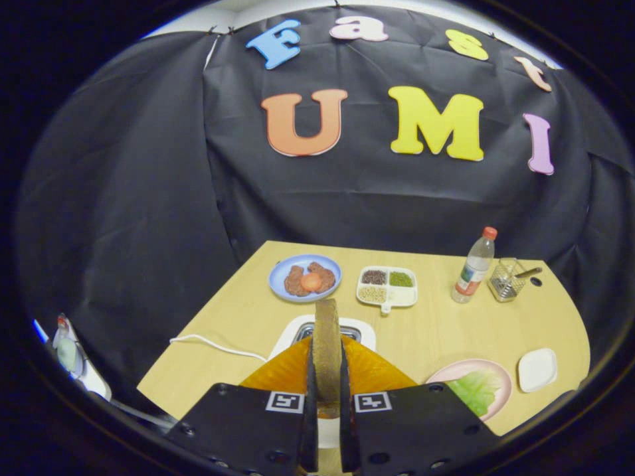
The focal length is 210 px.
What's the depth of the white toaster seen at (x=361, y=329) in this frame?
approximately 9.8 inches
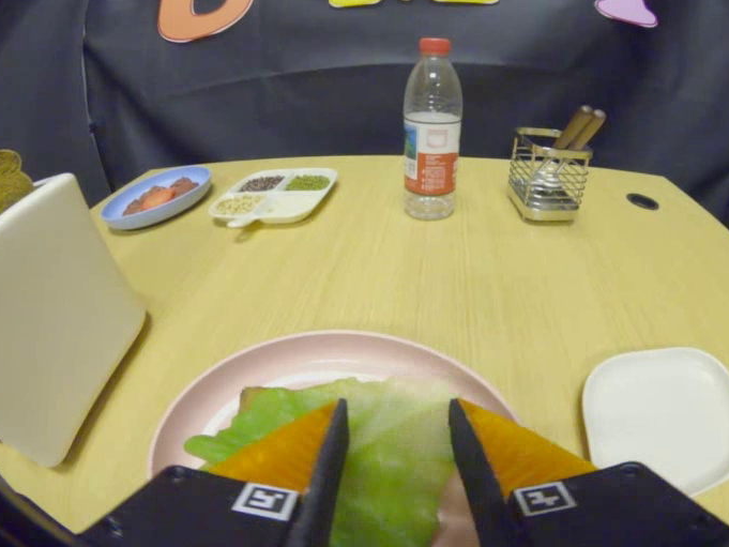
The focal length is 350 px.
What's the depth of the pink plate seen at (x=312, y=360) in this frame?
approximately 8.7 inches
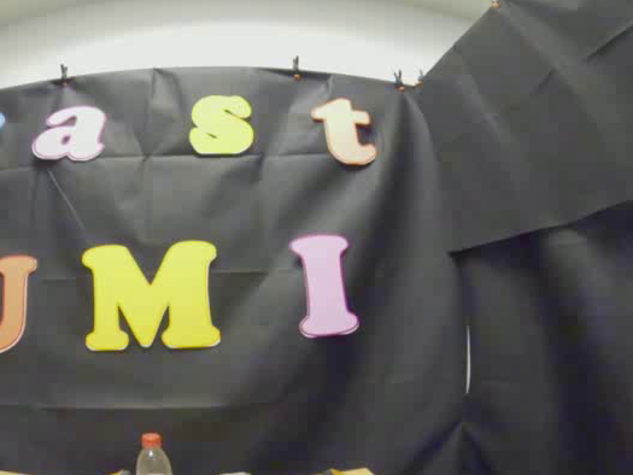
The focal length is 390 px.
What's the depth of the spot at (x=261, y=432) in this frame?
approximately 35.0 inches
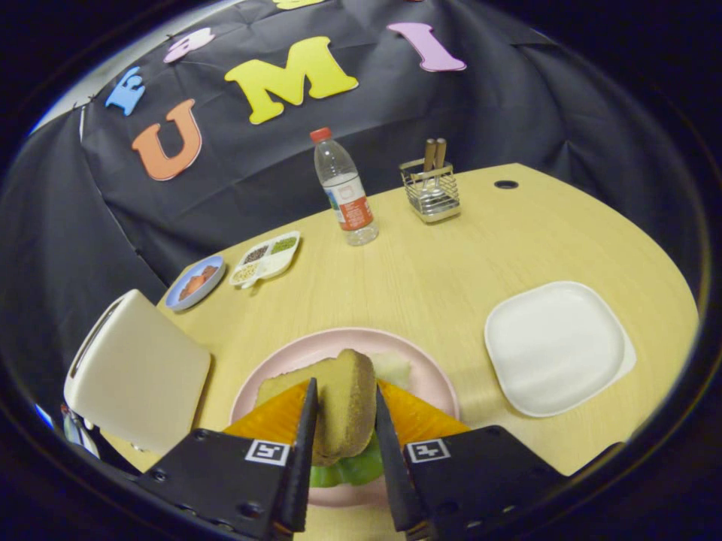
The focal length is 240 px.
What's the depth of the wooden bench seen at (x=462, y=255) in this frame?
approximately 13.1 inches
